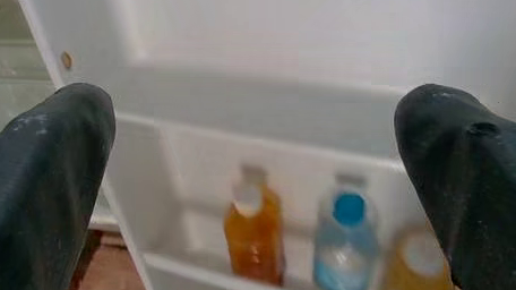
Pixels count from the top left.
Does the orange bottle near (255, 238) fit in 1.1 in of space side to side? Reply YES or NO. NO
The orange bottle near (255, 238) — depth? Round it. 19 in
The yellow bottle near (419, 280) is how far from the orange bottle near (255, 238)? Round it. 6 in
